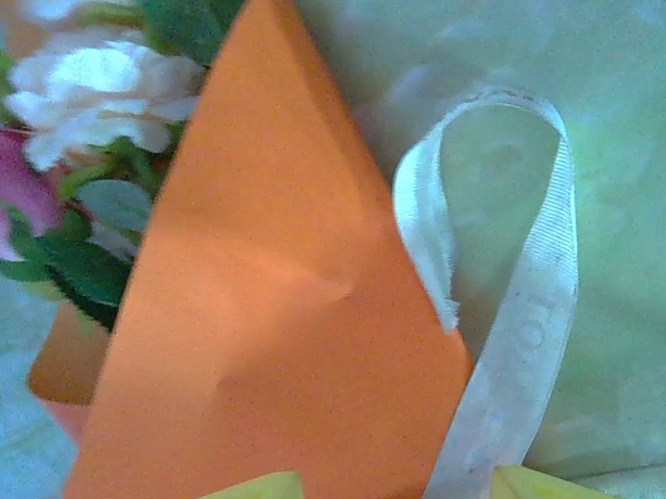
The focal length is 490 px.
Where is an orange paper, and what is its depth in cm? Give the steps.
Pixel: (280, 344)
Opposite edges: (136, 265), (467, 375)
Apparent size = sqrt((467 - 136)**2 + (375 - 265)**2) = 349 px
True size ~ 11.4 cm
Distance = focal length * true size / apparent size = 490 * 11.4 / 349 = 16.0 cm
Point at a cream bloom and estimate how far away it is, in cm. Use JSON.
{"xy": [97, 87], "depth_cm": 14.7}
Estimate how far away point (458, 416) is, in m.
0.165
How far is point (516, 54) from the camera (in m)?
0.138
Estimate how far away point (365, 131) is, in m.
0.168
